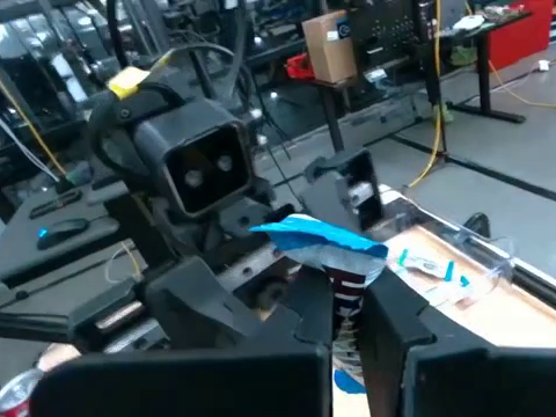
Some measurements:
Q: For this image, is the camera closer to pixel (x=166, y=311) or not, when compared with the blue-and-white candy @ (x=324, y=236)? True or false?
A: false
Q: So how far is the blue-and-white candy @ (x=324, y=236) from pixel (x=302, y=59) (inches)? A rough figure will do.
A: 118 inches
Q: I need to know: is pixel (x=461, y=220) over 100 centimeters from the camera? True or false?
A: true
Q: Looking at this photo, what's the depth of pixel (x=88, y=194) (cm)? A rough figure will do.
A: 100 centimeters
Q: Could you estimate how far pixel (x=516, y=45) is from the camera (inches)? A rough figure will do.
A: 152 inches
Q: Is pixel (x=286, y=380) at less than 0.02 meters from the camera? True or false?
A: false
